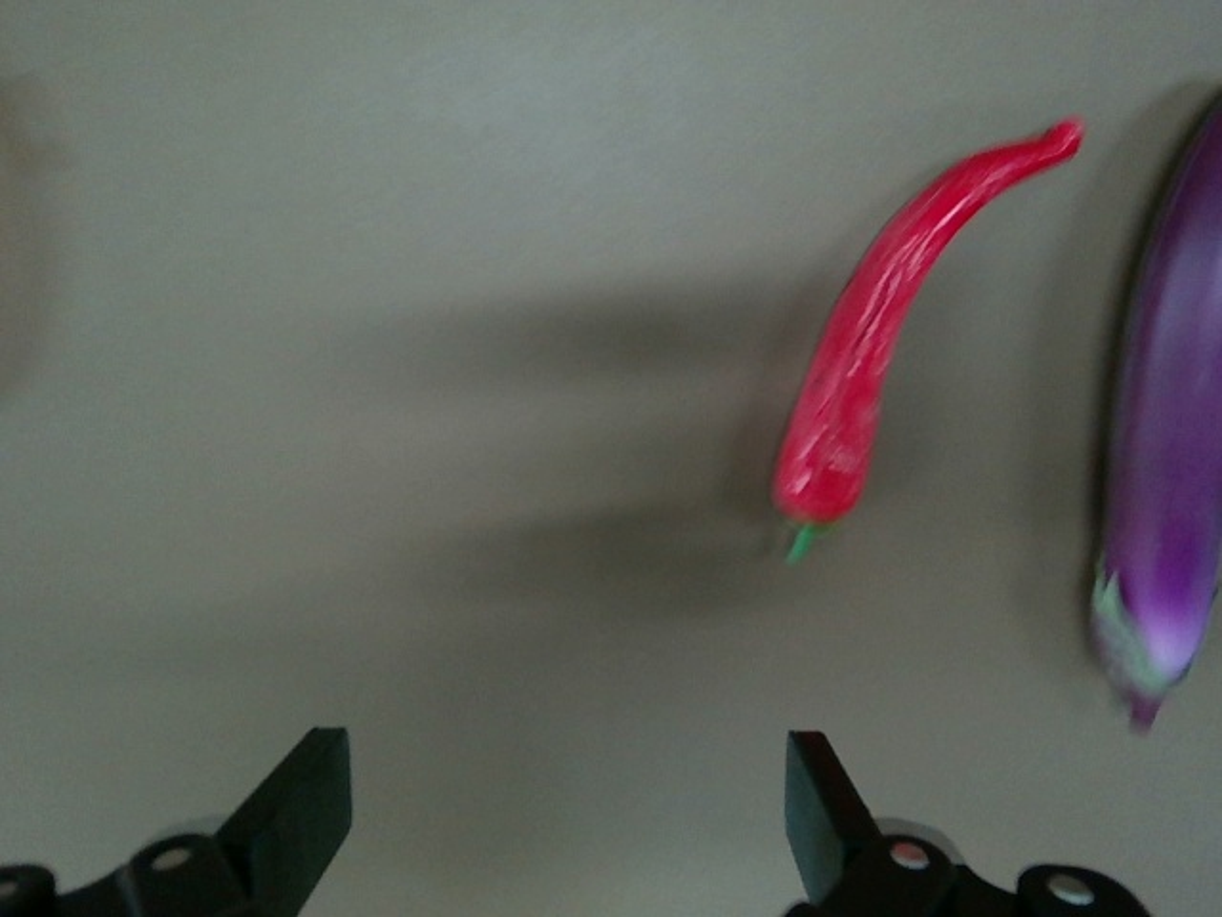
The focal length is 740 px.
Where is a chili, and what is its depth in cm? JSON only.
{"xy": [879, 344], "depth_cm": 25.2}
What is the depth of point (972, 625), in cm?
30.7
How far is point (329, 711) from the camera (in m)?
0.320
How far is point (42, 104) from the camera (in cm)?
24.5
